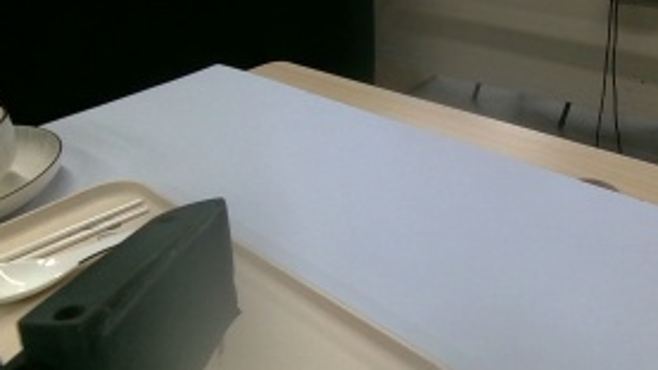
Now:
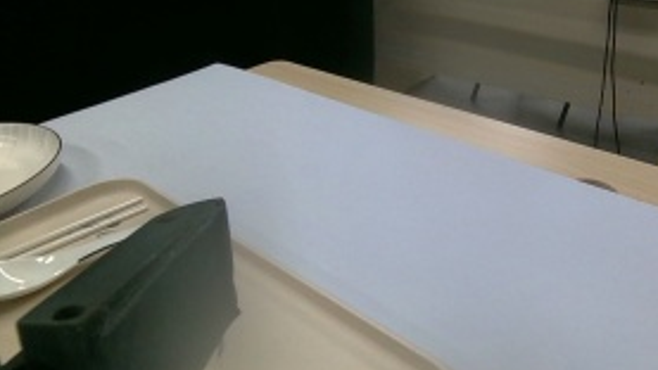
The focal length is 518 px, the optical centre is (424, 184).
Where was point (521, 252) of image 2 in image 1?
[523, 253]
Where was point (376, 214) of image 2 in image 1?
[377, 215]
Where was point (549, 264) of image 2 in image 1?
[552, 264]
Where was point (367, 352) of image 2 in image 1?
[368, 354]
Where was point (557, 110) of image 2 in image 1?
[558, 110]
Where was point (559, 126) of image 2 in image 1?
[560, 126]
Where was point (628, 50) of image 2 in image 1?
[629, 50]
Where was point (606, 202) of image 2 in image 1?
[609, 202]
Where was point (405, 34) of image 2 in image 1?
[405, 34]
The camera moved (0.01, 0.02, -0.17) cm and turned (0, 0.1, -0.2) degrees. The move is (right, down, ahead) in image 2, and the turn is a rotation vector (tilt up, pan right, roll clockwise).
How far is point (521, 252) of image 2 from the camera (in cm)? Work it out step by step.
Same point in image 1: (523, 253)
Lens distortion: small
Without the rotation = (523, 253) rotated by (0, -0.1, 0.2) degrees = (522, 253)
Shift in x = 522 - 521 = 1 px, too small to triangulate
Estimated depth ~ 37.4 cm
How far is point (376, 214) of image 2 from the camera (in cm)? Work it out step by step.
Same point in image 1: (377, 215)
Lens distortion: small
Without the rotation = (377, 215) rotated by (0, -0.1, 0.2) degrees = (376, 215)
Shift in y = 215 - 214 = 1 px, too small to triangulate
Estimated depth ~ 41.7 cm
